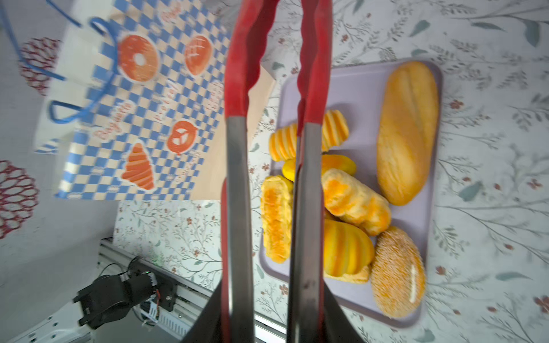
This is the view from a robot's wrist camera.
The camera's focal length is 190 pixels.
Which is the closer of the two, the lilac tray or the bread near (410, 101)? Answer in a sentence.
Looking at the lilac tray and the bread near (410, 101), what sits nearer the lens is the bread.
